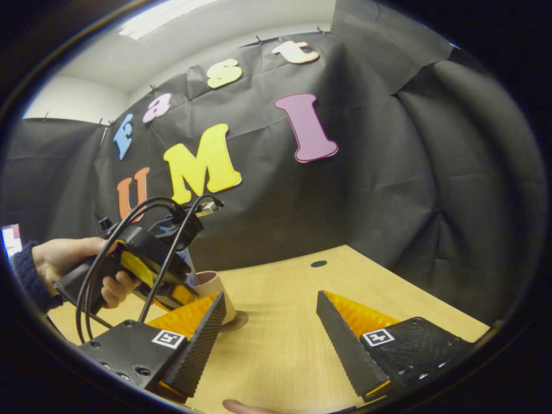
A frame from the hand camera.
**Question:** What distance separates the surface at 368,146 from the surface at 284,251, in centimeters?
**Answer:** 53.1

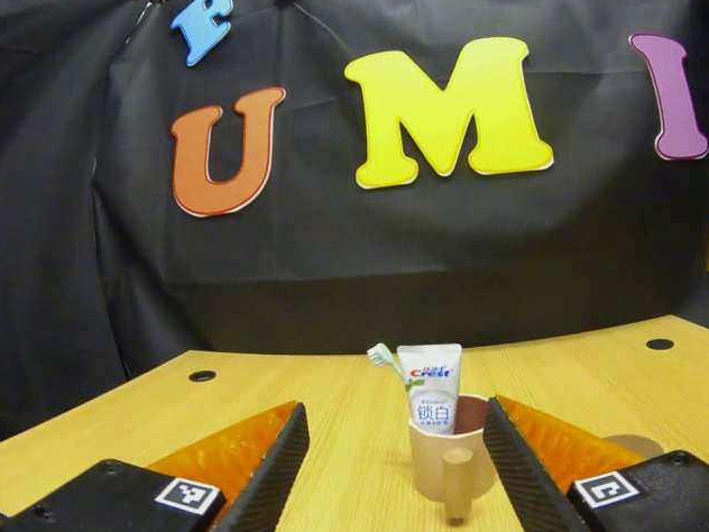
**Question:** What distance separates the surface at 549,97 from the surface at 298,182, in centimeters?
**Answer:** 45.4

